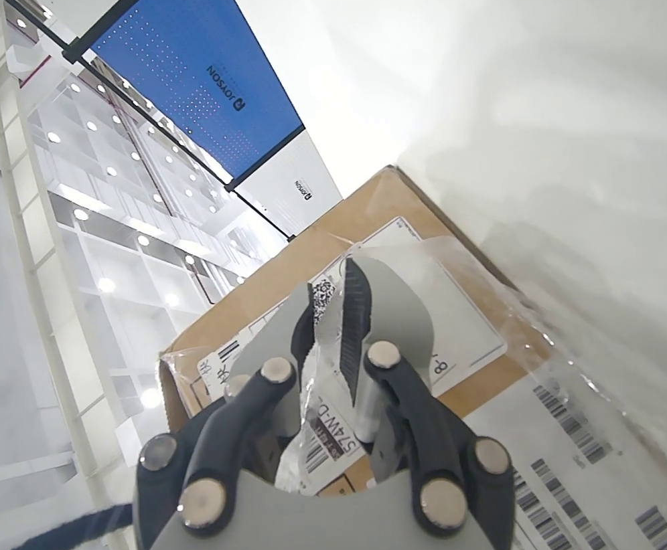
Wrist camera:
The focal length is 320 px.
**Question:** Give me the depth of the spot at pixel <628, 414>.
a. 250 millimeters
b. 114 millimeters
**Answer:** b. 114 millimeters

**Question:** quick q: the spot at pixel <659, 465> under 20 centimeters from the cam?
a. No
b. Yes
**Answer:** b. Yes

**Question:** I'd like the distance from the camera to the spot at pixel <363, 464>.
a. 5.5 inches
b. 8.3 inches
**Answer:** a. 5.5 inches

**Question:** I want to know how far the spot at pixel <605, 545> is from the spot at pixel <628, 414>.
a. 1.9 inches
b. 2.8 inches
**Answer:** a. 1.9 inches

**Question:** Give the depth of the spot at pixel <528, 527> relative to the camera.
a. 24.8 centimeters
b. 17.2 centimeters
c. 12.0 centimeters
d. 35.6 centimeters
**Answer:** c. 12.0 centimeters

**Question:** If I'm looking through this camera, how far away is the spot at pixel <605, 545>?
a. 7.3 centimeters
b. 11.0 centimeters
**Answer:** b. 11.0 centimeters

